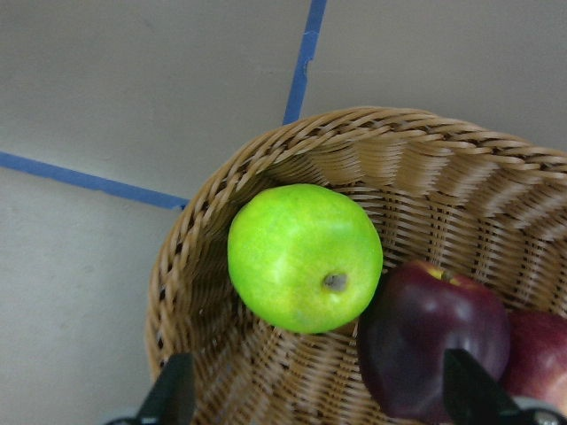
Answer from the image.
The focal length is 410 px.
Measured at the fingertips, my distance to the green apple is six centimetres.
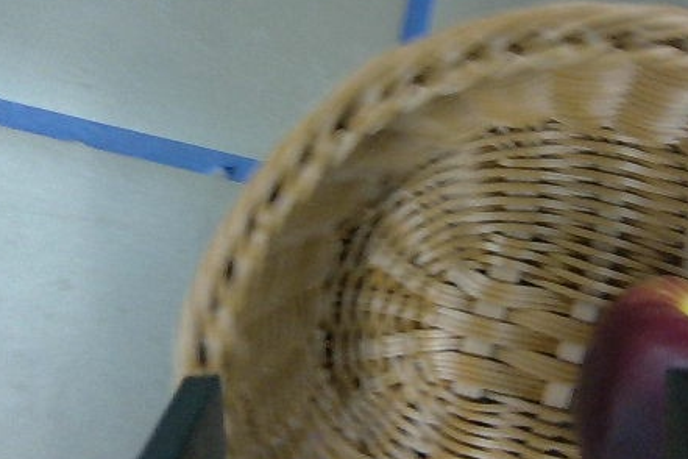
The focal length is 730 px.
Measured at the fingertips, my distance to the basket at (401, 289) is ten centimetres.
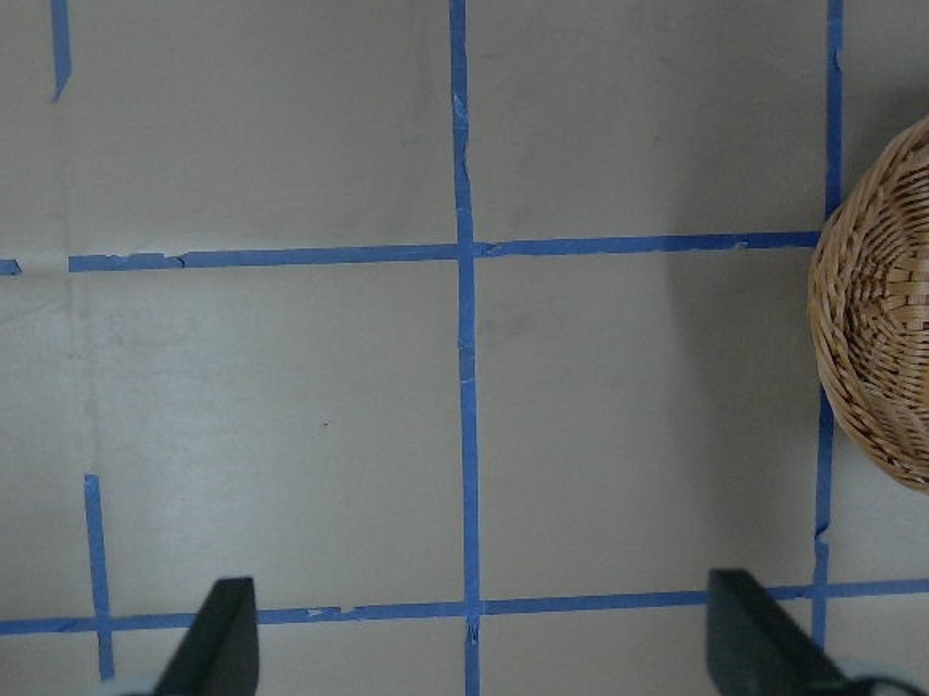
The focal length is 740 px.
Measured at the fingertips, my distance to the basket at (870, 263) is forty-one centimetres.
